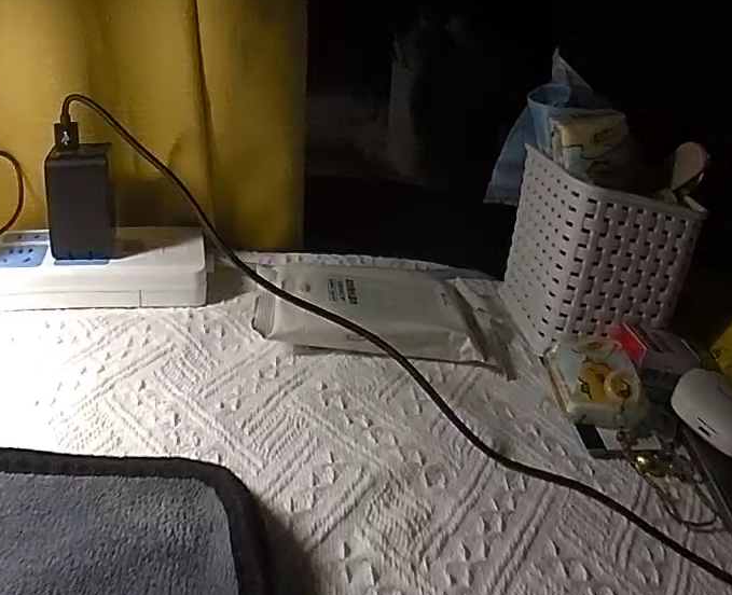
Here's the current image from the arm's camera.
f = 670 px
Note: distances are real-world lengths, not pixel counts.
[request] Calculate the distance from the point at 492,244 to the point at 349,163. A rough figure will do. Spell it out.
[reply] Twelve centimetres
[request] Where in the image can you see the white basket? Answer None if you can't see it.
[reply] 602,252
